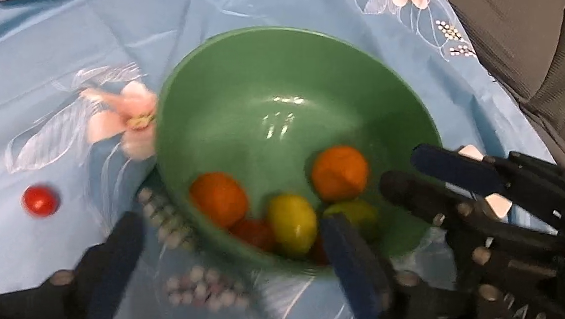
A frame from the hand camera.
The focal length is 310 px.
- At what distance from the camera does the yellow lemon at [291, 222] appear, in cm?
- 19.4cm
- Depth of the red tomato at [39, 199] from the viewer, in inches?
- 7.7in
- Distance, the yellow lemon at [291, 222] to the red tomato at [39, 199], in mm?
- 187mm
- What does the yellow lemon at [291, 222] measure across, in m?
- 0.033m
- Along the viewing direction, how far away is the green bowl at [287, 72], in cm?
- 27.4cm
